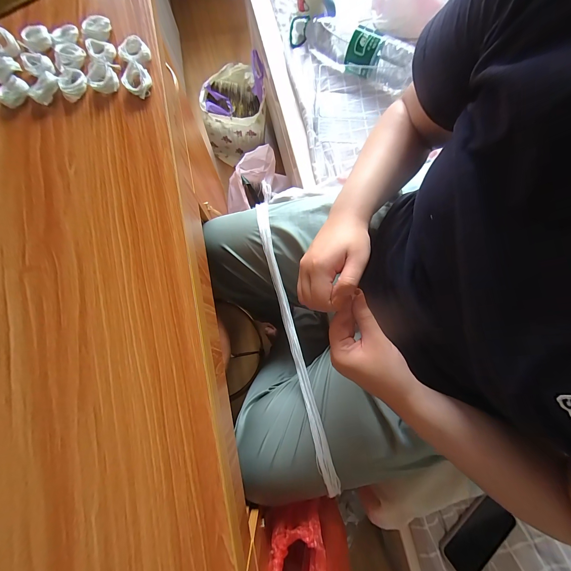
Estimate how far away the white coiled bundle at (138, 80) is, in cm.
27.4
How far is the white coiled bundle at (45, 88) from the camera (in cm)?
26.8
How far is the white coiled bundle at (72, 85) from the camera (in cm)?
27.5
